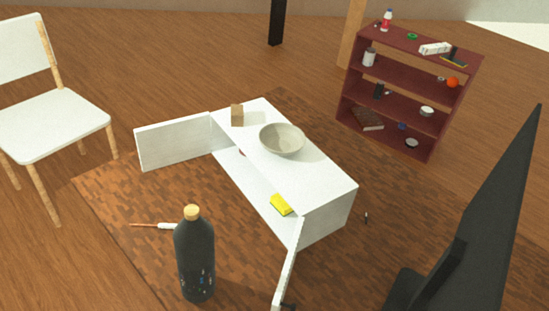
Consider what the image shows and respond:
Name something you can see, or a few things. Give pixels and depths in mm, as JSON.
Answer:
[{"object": "screwdriver", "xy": [159, 225], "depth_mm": 1056}, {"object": "bottle", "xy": [195, 255], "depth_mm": 770}, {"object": "box", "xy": [237, 115], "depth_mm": 1136}, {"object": "bowl", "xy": [281, 138], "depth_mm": 1136}]

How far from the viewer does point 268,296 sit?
943 millimetres

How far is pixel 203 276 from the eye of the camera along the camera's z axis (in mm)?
838

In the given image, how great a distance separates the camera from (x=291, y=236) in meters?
1.081

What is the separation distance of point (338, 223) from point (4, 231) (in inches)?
65.43

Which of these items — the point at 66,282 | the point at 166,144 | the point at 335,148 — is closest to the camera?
the point at 166,144

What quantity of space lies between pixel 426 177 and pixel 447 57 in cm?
109.0

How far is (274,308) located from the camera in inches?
29.69

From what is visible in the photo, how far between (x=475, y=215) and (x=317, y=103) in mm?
2095

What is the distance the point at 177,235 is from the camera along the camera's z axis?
76.3cm

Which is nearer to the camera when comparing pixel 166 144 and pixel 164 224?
pixel 164 224

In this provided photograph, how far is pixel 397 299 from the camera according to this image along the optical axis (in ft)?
3.145

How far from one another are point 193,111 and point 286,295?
1931 millimetres

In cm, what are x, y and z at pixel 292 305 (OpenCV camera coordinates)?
(4.0, 32.1, 78.3)

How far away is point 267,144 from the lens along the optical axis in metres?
1.109

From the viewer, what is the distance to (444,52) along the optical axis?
7.120 feet

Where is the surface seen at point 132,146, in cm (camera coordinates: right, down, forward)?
(-89.8, -5.5, 230.9)

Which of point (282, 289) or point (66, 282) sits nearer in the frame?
point (282, 289)
